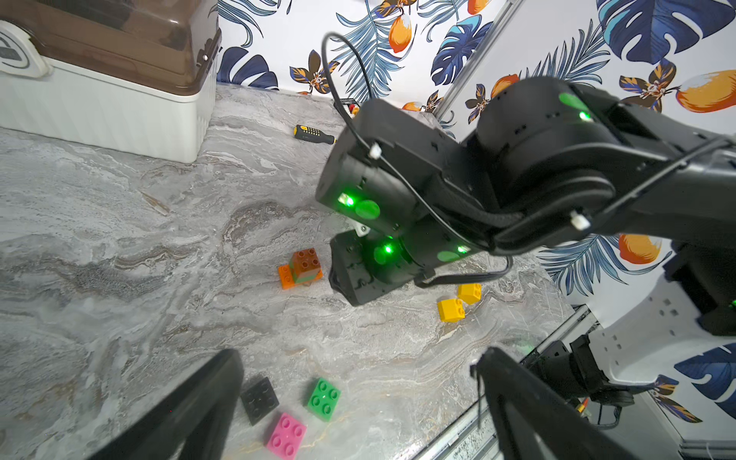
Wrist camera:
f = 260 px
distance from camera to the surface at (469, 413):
395 millimetres.
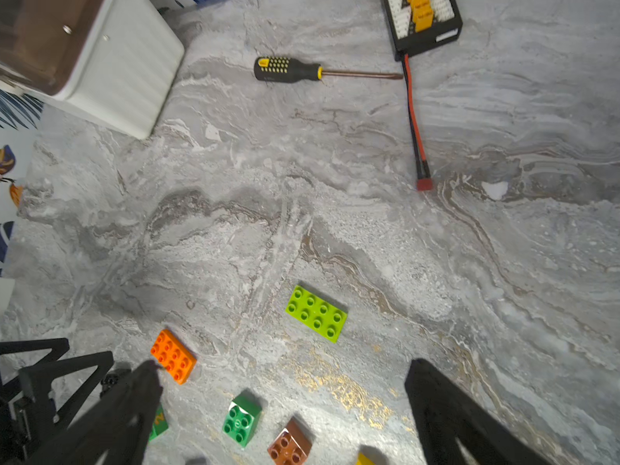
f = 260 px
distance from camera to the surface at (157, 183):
390 millimetres.
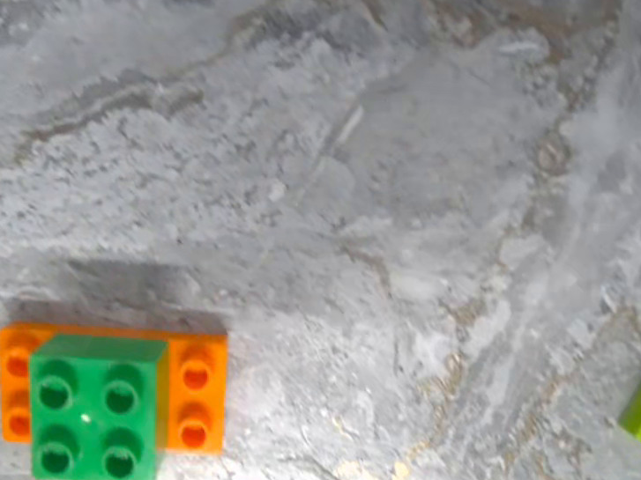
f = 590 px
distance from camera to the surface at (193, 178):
165 millimetres.
